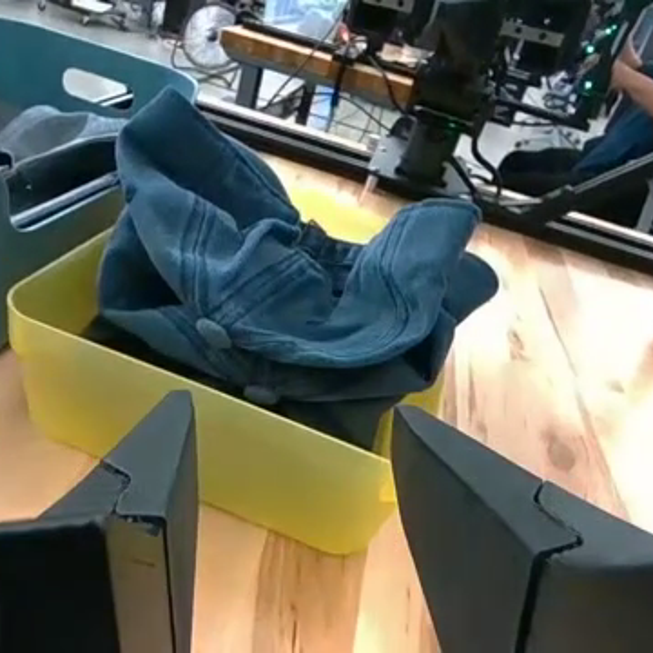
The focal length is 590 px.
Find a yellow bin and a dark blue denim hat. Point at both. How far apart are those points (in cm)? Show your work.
Yellow bin: pixel (287, 477), depth ≈ 23.3 cm
Dark blue denim hat: pixel (307, 316), depth ≈ 29.2 cm
Difference across the image ≈ 6.6 cm
Depth difference = 29.2 - 23.3 = 5.9 cm
Total distance = sqrt(difference across the image^2 + depth difference^2) = sqrt(6.6^2 + 5.9^2) = 8.9 cm
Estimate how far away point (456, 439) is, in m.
0.089
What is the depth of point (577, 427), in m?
0.369
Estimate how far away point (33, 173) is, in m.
0.357
